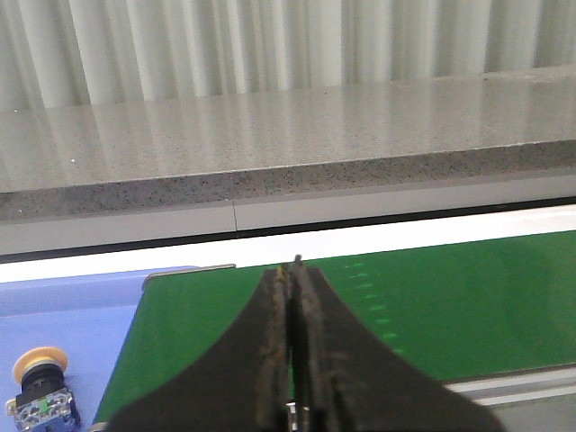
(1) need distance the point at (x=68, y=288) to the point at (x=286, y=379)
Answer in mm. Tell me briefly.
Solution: The distance of the point at (x=68, y=288) from the point at (x=286, y=379) is about 446 mm.
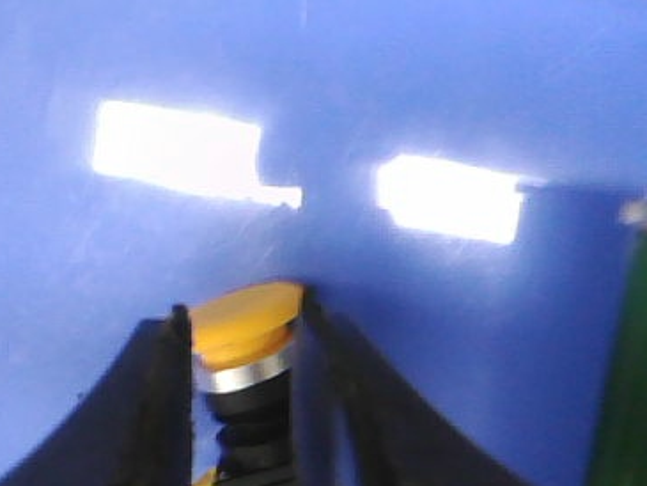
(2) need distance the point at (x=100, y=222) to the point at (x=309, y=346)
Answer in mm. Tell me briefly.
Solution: The distance of the point at (x=100, y=222) from the point at (x=309, y=346) is about 119 mm.
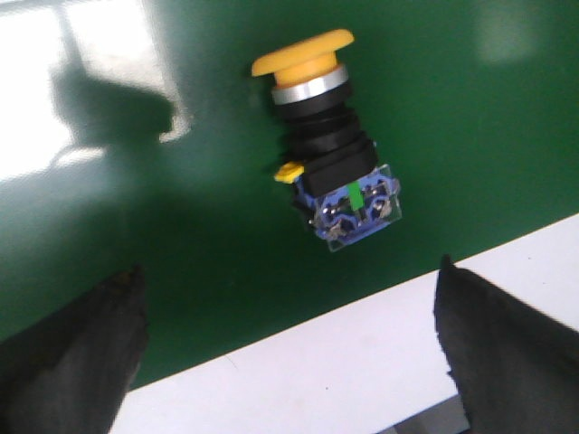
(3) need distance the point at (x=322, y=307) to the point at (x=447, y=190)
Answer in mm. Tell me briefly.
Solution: The distance of the point at (x=322, y=307) from the point at (x=447, y=190) is about 82 mm.
